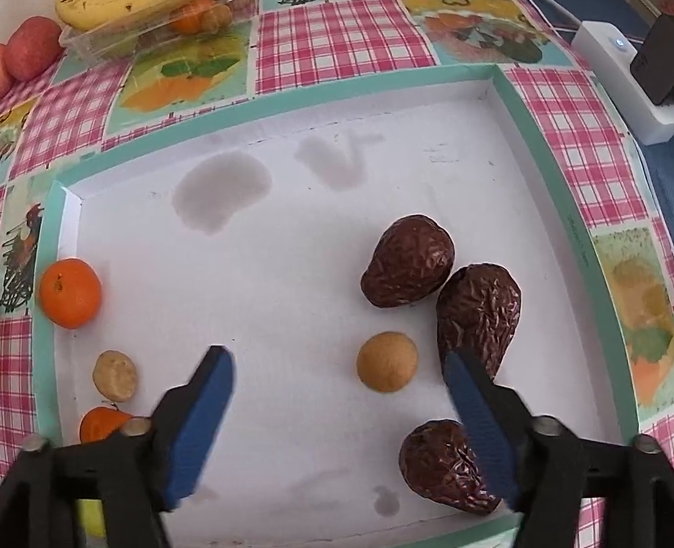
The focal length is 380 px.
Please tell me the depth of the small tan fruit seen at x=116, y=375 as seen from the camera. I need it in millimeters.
~157 mm
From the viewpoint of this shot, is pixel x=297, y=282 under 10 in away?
yes
